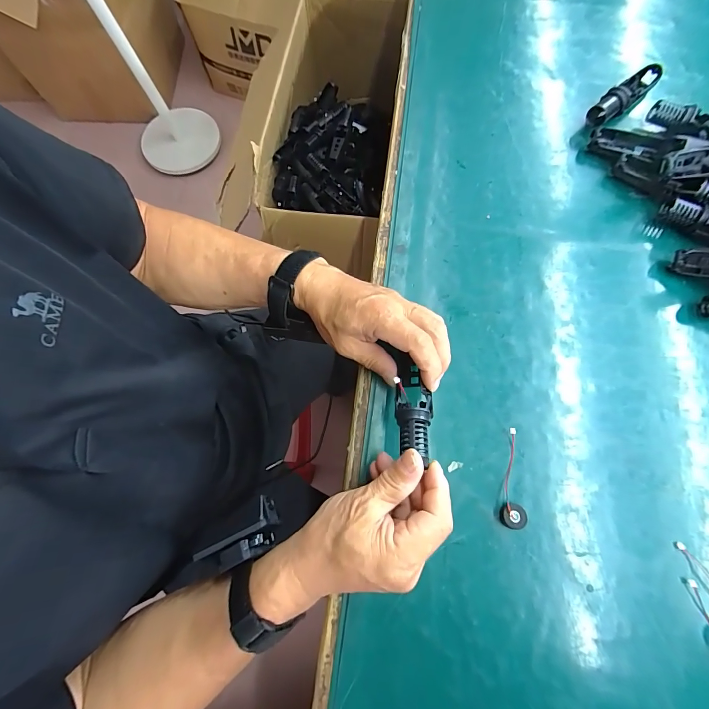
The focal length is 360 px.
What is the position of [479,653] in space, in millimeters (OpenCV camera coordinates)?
(103, 246, 293)

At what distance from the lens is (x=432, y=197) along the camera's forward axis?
413 millimetres

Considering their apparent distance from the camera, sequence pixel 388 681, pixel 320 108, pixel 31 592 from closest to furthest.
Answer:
pixel 31 592 → pixel 388 681 → pixel 320 108

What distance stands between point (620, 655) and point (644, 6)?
30.52 inches

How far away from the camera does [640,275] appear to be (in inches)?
15.05

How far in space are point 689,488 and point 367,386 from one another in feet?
1.019

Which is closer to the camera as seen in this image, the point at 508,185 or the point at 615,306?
the point at 615,306

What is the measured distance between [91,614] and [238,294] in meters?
0.268

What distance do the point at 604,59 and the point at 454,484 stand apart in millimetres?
582

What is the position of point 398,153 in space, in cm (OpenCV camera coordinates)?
(5.3, -24.3, 43.1)

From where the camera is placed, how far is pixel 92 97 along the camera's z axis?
4.095 feet

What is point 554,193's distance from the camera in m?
0.413

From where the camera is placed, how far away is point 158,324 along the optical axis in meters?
0.324

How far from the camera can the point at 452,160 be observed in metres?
0.426

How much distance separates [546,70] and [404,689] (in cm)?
69.8

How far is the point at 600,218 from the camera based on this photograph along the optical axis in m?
0.411

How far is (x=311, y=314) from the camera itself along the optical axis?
1.082 feet

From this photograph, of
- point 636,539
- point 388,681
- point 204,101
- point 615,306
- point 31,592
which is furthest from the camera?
point 204,101

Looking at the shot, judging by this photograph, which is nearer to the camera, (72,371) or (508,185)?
(72,371)

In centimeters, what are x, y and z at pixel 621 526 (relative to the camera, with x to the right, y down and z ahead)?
(24.1, 15.4, 32.0)

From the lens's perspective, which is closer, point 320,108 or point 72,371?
point 72,371

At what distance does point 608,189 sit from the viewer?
42.5cm

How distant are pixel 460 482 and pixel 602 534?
13.0 centimetres
